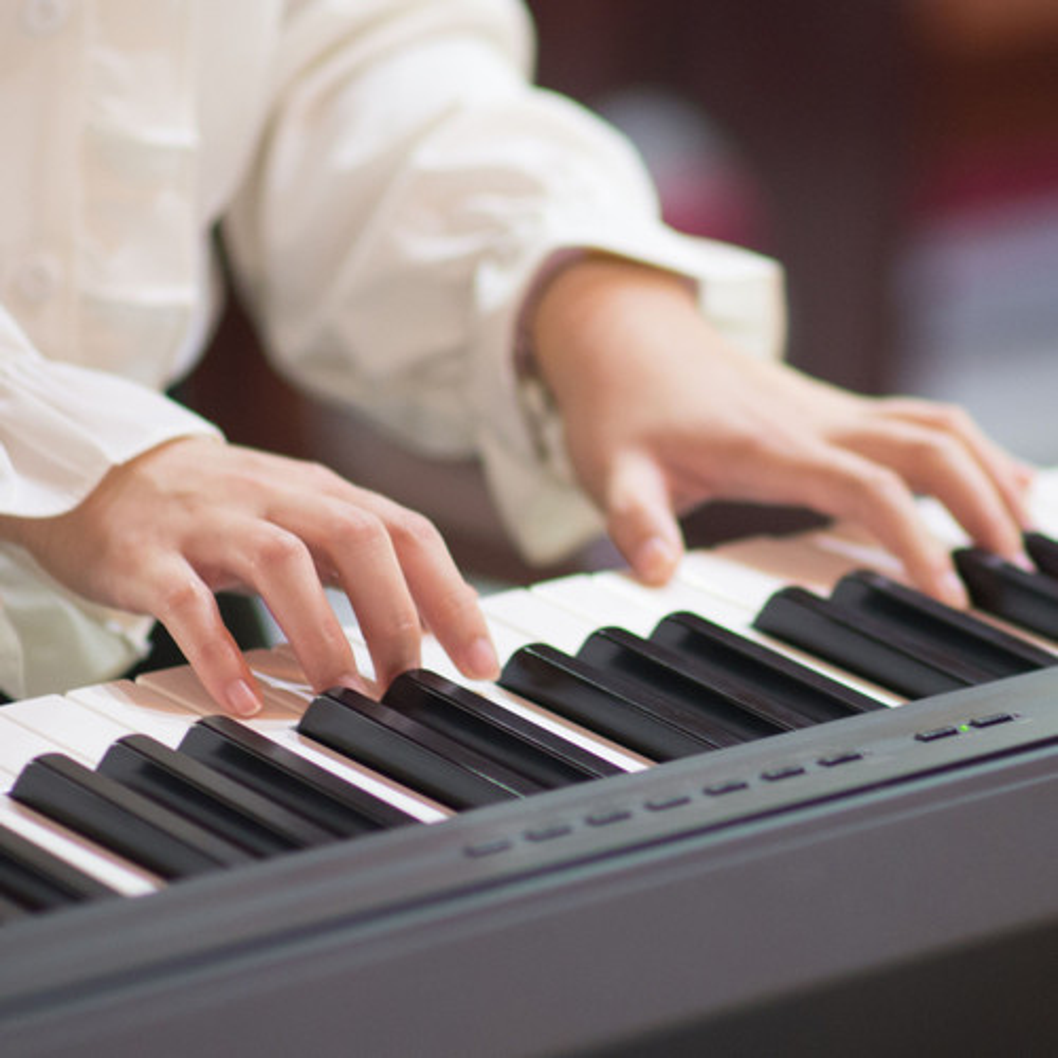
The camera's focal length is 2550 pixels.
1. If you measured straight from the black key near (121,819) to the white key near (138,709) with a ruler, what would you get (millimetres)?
82 mm.
